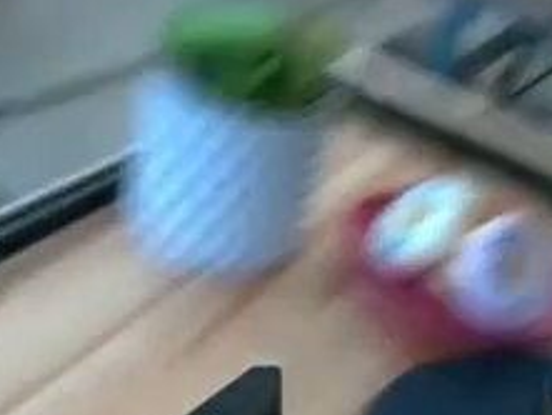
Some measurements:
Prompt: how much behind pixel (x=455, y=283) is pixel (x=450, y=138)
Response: About 29.7 centimetres.

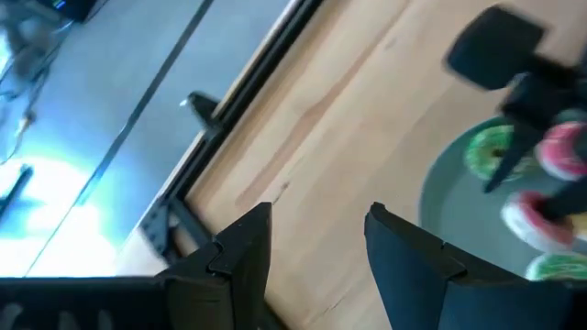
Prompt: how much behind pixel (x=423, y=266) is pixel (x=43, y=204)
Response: About 210.1 centimetres.

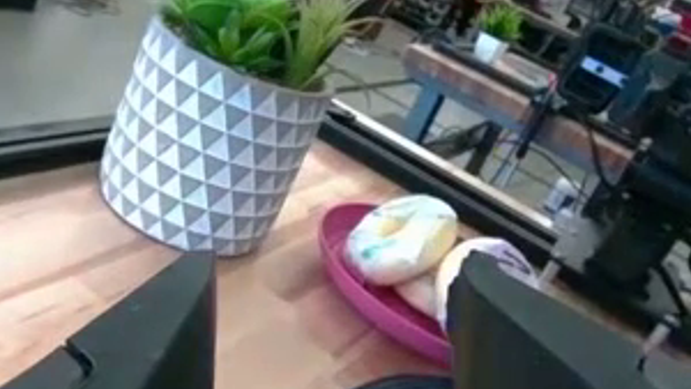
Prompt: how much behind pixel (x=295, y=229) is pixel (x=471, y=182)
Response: About 29.2 centimetres.

